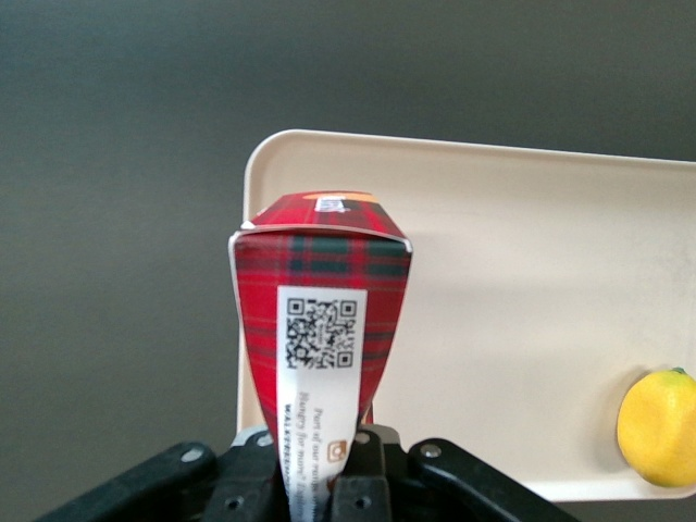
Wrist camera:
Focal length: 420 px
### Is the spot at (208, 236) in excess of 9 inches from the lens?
Yep.

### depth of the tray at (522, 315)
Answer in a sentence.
The distance from the camera to the tray at (522, 315) is 31.1 centimetres.

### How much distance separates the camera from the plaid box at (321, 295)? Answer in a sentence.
The z-distance from the camera to the plaid box at (321, 295) is 9.1 centimetres.

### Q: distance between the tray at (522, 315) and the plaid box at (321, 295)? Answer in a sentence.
The Euclidean distance from the tray at (522, 315) to the plaid box at (321, 295) measures 25.9 centimetres.

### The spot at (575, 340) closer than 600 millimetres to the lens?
Yep.

